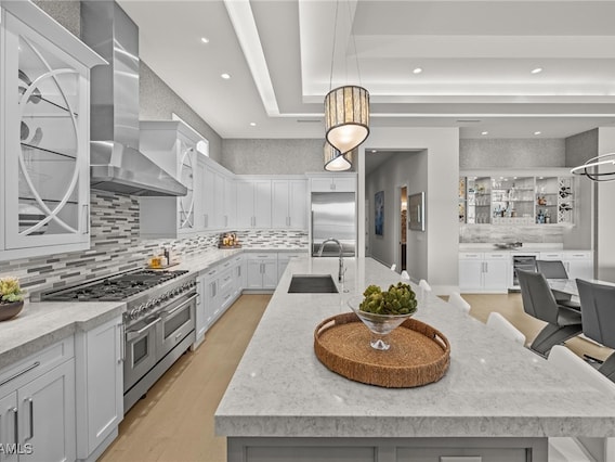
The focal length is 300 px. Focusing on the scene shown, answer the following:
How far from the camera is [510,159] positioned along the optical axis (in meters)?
6.36

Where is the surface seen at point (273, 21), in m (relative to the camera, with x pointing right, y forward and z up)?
(-0.31, 2.67, 1.90)

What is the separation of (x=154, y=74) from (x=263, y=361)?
3.74 m

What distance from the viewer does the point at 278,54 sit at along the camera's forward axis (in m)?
3.23

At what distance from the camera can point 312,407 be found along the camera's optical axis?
0.83m

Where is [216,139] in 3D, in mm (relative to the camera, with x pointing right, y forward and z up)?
(-1821, 5862, 1819)

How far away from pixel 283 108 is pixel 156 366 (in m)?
3.97

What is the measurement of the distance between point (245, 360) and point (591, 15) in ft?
15.1

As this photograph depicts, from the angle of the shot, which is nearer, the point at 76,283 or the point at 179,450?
the point at 179,450

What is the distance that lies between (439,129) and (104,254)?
5.62 m

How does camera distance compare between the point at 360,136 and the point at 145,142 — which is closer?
the point at 360,136

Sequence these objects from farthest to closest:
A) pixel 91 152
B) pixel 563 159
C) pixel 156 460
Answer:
1. pixel 563 159
2. pixel 91 152
3. pixel 156 460

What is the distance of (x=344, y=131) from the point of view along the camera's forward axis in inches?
78.9

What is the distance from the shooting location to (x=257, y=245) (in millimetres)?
6347

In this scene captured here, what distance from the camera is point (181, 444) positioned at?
1.93 meters

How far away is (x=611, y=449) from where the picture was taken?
1022 millimetres

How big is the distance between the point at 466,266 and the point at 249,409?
233 inches

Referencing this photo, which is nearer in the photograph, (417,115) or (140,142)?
(140,142)

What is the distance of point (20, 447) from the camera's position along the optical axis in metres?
1.28

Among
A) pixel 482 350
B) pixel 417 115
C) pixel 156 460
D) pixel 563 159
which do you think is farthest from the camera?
pixel 563 159

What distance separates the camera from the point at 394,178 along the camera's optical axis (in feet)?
24.8

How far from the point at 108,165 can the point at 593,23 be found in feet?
16.1

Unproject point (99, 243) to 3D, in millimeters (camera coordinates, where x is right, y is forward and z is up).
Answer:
(-1844, 2596, -110)
